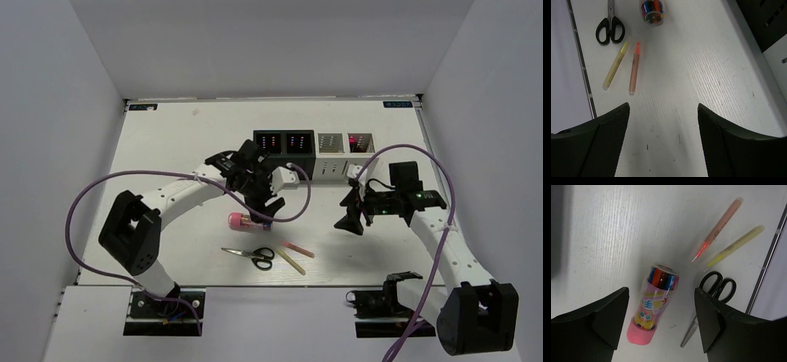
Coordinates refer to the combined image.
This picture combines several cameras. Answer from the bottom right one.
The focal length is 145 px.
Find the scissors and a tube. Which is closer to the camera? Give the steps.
Scissors: pixel (716, 286), depth ≈ 24.4 cm
Tube: pixel (653, 306), depth ≈ 19.9 cm
Comparison: 19.9 < 24.4
Closer to the camera: tube
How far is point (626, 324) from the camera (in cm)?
25.0
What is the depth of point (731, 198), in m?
0.217
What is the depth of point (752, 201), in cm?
22.3
